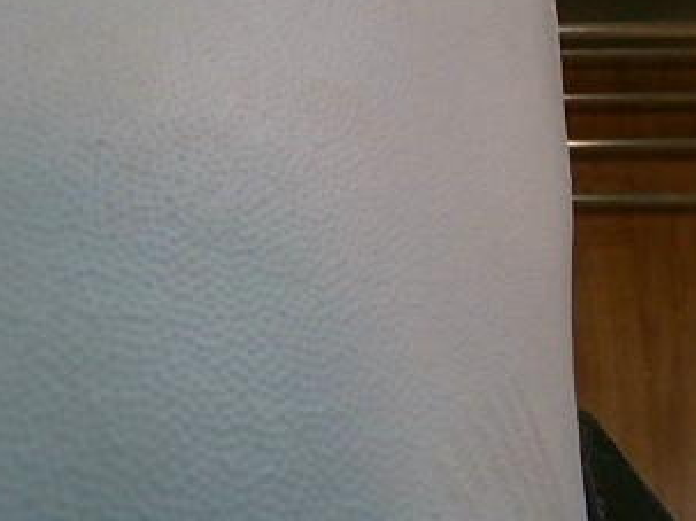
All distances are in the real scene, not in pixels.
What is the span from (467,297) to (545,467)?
1.6 cm

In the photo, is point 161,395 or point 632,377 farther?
point 632,377

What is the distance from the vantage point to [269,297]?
6.0 centimetres

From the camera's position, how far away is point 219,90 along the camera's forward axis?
62 mm

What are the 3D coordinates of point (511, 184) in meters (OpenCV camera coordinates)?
(0.013, -0.006, 0.073)

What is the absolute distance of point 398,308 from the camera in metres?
0.063

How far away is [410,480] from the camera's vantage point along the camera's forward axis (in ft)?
0.202

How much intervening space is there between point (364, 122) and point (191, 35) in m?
0.013

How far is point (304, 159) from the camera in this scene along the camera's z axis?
6.3 cm

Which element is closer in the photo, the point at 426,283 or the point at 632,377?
the point at 426,283

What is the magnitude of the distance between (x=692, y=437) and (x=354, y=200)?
56.4 centimetres

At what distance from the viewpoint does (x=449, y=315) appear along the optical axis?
6.5 centimetres

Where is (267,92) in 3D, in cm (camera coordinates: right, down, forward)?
(-0.5, -1.1, 6.3)

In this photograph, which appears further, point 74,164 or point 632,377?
point 632,377

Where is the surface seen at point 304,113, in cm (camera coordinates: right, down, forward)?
(-0.3, -1.0, 6.4)

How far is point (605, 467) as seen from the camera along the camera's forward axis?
0.078 metres

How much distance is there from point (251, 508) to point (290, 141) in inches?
0.94

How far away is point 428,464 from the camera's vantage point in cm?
6.2

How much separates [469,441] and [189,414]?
0.020 meters

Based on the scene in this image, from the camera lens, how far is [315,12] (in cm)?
6.6
